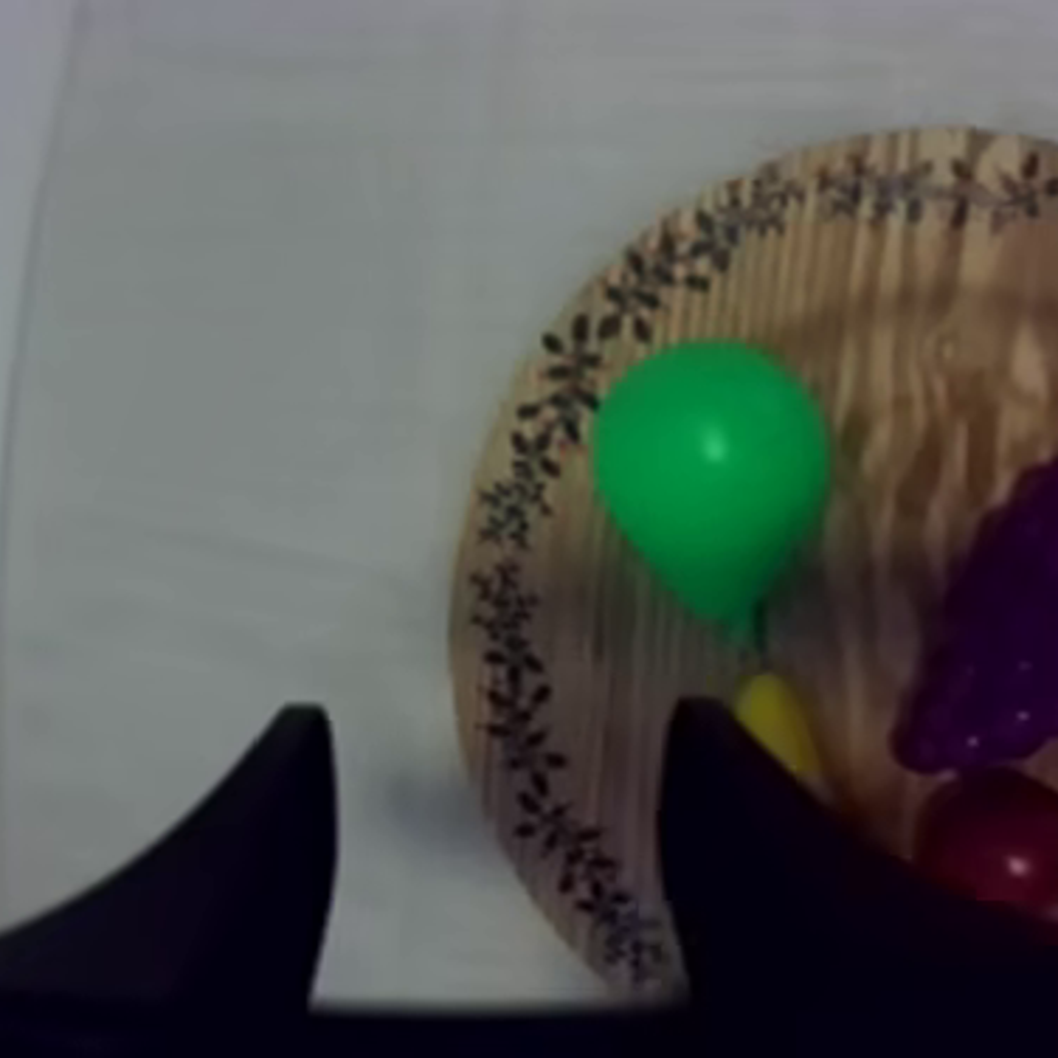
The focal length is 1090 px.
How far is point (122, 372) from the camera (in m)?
0.450
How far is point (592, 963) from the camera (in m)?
0.372
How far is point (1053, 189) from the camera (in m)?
0.310
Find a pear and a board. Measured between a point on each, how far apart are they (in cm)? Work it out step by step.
Pear: pixel (716, 474), depth ~ 30.5 cm
Board: pixel (913, 308), depth ~ 33.3 cm
Offset in the image plane ~ 9.5 cm
Depth offset = 33.3 - 30.5 = 2.8 cm
Total distance = sqrt(offset in the image plane**2 + depth offset**2) = sqrt(9.5**2 + 2.8**2) = 9.9 cm
